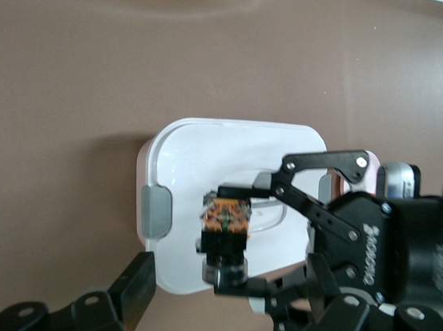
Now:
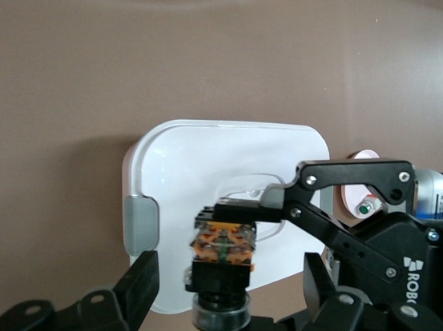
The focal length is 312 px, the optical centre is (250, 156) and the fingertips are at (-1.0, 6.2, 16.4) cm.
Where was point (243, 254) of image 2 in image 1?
[240, 225]
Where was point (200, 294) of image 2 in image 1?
[208, 256]
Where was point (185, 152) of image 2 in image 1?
[195, 147]
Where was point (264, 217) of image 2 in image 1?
[256, 194]
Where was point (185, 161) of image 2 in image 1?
[195, 155]
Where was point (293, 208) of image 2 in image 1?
[278, 188]
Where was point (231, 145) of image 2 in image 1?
[236, 142]
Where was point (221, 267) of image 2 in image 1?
[224, 234]
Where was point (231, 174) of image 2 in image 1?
[237, 169]
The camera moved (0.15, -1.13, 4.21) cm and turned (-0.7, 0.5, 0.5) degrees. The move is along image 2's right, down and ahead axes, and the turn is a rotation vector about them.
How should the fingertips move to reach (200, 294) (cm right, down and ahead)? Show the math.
In image 1: (208, 256)
Lens distortion: small
With the camera's turn undone = (208, 256) rotated by (0.7, -0.5, -0.5) degrees = (206, 252)
Parallax in y = 252 - 294 = -42 px
Pixels from centre = 252 - 156 = 96 px
Depth = (focal length × move down - pixels from centre × move ahead) / parallax = (312 × (-1.13) - 96 × 4.21) / (-42) = (-352.56 - 404.16) / (-42) = -756.72 / (-42) = 18.0 cm
Right of the camera = (x - centre x) × depth / focal length = (200 - 250) × 18.0 / 312 = -2.9 cm
Down from the camera = (y - centre y) × depth / focal length = (294 - 156) × 18.0 / 312 = 8.0 cm
Offset = (right, down, depth) - fingertips = (-2.9, 8.0, 18.0) - (-1.0, 6.2, 16.4) = (-1.9, 1.8, 1.6) cm
Between the fingers? no
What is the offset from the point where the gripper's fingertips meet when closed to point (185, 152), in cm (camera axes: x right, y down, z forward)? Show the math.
In image 1: (195, 147)
Lens distortion: small
With the camera's turn undone = (195, 147) rotated by (0.7, -0.5, -0.5) degrees = (192, 144)
Parallax in y = 144 - 152 = -8 px, too small to triangulate
Estimated depth ≈ 37.0 cm
Right of the camera = (x - centre x) × depth / focal length = (185 - 250) × 37.0 / 312 = -7.7 cm
Down from the camera = (y - centre y) × depth / focal length = (152 - 156) × 37.0 / 312 = -0.5 cm
Offset = (right, down, depth) - fingertips = (-7.7, -0.5, 37.0) - (-1.0, 6.2, 16.4) = (-6.7, -6.7, 20.6) cm
Between the fingers? no
